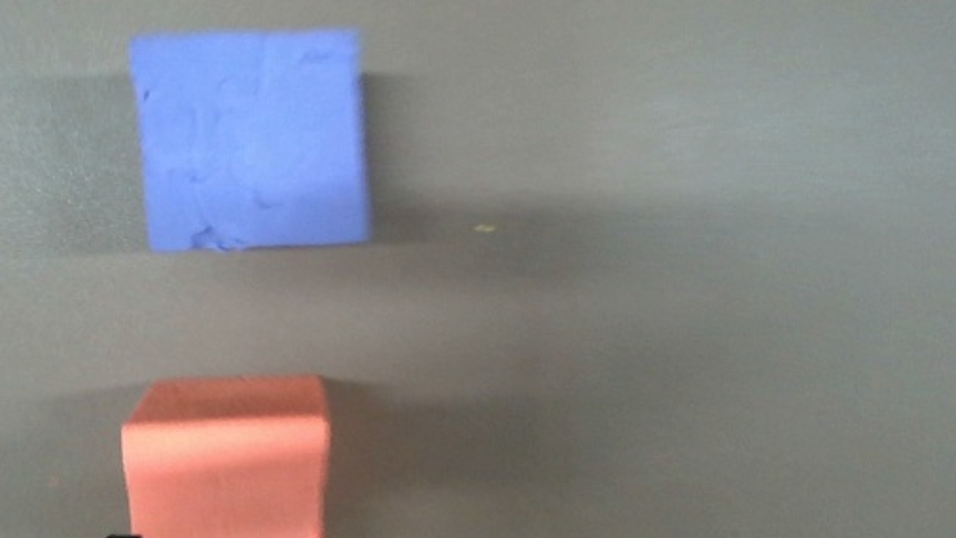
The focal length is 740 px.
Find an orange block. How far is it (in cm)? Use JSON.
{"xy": [228, 501], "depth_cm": 21.5}
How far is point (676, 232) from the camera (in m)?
0.292
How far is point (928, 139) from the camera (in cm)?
30.4
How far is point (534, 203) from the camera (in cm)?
28.1
